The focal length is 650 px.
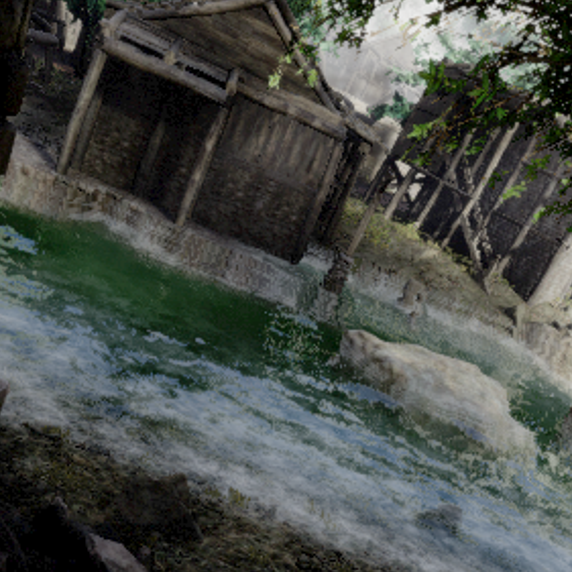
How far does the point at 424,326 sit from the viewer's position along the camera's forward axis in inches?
1173

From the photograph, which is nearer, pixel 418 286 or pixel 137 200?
pixel 137 200

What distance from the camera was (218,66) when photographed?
2662 centimetres

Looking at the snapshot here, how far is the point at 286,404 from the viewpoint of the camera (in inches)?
675

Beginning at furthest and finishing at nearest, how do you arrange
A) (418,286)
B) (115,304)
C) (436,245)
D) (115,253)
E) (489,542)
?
1. (436,245)
2. (418,286)
3. (115,253)
4. (115,304)
5. (489,542)

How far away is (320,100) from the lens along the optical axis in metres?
27.3

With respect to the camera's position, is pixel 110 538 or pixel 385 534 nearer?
pixel 110 538

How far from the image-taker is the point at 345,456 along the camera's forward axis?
15279 millimetres

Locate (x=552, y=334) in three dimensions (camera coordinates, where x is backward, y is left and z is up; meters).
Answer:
(-34.00, -13.58, -2.61)

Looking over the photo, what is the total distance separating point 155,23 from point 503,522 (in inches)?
840

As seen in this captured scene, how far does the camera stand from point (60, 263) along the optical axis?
2068 cm

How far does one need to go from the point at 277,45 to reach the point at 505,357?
1644cm

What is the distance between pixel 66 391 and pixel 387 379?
1015 centimetres

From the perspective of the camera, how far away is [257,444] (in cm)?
1358

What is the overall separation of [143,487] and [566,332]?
3019 centimetres

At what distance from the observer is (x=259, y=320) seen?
75.4ft

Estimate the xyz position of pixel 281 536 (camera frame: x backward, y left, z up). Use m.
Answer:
(-9.62, 0.06, -3.87)

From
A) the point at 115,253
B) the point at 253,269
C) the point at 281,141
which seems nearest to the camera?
the point at 115,253

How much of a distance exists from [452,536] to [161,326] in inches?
399

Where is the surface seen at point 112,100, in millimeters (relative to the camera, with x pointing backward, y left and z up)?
(-26681, 6710, 6939)

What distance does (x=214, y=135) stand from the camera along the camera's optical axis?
82.6 feet

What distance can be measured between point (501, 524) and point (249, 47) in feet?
64.3
